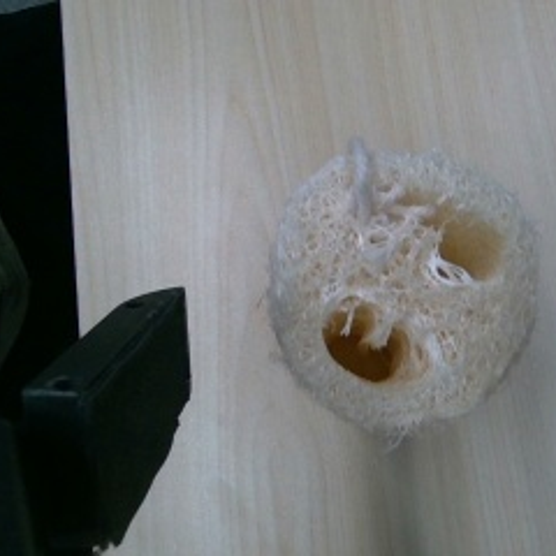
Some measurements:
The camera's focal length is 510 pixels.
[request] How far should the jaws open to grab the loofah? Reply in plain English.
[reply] My estimate is 5.7 cm.
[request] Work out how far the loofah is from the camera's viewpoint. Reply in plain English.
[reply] The camera is 10.7 cm from the loofah.
